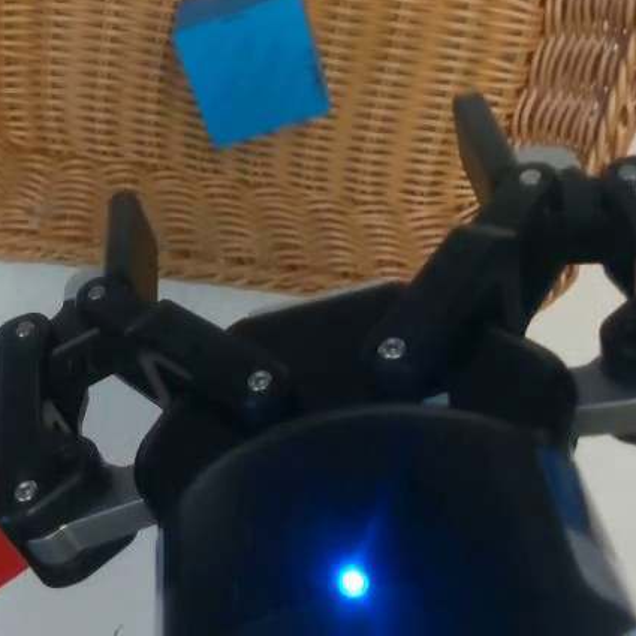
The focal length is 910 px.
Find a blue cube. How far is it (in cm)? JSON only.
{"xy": [246, 45], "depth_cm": 34.5}
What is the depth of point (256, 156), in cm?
43.4
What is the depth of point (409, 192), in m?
0.445
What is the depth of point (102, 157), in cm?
43.7
